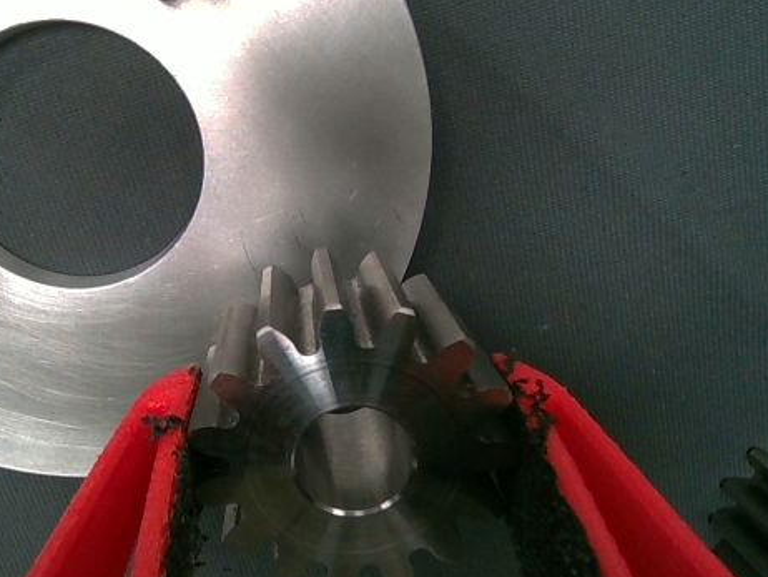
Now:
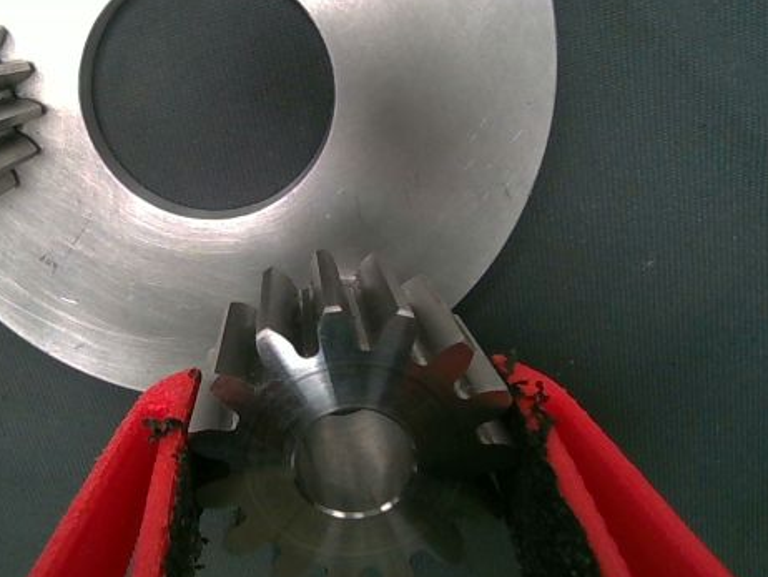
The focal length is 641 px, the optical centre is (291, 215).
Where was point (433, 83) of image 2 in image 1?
[301, 120]
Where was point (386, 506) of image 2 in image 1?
moved
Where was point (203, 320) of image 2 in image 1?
[106, 391]
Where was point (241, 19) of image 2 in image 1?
[97, 77]
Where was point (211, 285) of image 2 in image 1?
[107, 354]
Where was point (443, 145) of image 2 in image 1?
[322, 181]
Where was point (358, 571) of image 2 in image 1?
on the gripper
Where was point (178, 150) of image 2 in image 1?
[52, 219]
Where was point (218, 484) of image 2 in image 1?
on the gripper
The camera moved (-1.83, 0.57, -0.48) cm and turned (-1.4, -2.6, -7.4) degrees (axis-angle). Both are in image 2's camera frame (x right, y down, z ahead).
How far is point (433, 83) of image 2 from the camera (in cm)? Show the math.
In image 1: (301, 120)
Lens distortion: small
With the camera's turn undone = (301, 120) rotated by (1.4, 2.6, 7.4) degrees = (343, 108)
Shift in x = 343 − 433 = -90 px
Pixels from centre = 343 − 291 = 52 px
Depth = (focal length × move right − pixels from centre × move ahead) / shift = (641 × (-1.83) − 52 × (-0.48)) / (-90) = (-1173.03 − (-24.96)) / (-90) = -1148.07 / (-90) = 12.8 cm
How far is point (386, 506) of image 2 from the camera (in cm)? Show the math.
In image 1: it moved, so can't triangulate
Depth ≈ 8.1 cm
